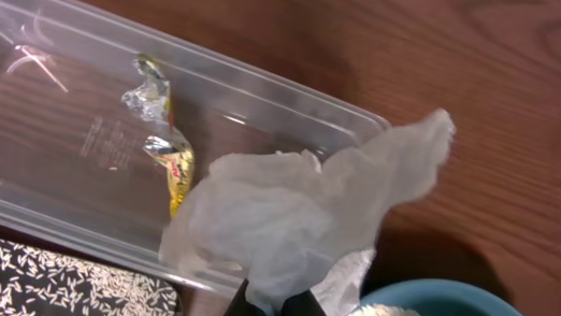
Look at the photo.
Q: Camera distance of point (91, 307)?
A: 10.4 inches.
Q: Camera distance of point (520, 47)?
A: 14.3 inches.
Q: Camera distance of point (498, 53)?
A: 14.1 inches.
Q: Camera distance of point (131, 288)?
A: 10.7 inches.
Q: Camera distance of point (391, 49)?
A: 13.4 inches.
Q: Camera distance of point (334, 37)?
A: 13.1 inches.
